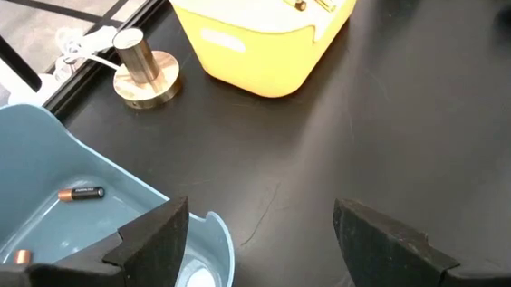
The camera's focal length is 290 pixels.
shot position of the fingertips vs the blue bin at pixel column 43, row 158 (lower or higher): Lower
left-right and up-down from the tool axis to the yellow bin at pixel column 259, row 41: 0.7 inches right, 2.8 inches up
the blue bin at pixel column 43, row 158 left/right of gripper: Left
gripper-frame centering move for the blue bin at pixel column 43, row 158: 9.1 inches left, 2.2 inches down
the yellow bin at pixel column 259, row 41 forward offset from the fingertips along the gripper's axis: 10.5 inches
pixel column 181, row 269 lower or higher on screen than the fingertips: Lower
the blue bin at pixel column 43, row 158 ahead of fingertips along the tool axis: 8.5 inches
